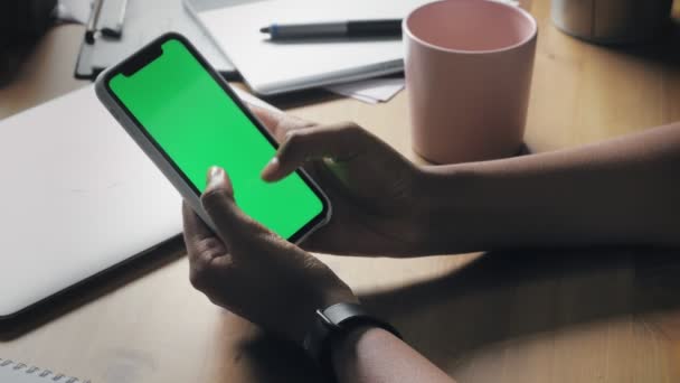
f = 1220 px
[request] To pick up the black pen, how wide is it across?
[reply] about 0.012 metres
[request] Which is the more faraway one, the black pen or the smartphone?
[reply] the black pen
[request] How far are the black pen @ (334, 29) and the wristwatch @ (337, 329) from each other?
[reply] about 0.323 metres
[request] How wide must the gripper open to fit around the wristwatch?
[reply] about 0.039 metres
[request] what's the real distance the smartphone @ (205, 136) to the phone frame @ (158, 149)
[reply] about 0.034 metres
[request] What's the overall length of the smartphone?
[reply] about 0.143 metres
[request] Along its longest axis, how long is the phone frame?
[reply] about 0.142 metres
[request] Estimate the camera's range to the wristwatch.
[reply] about 0.638 metres
